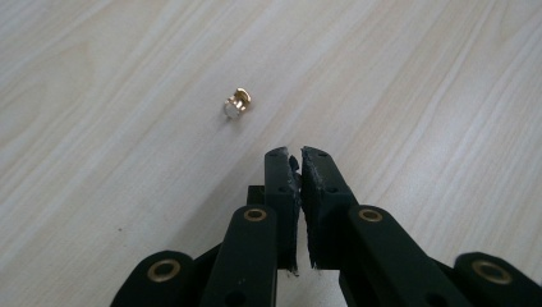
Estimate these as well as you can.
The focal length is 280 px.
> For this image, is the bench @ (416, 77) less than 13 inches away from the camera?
yes
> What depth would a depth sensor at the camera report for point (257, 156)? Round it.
5 inches
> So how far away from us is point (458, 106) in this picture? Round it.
6 inches
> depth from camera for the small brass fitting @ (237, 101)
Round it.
5 inches
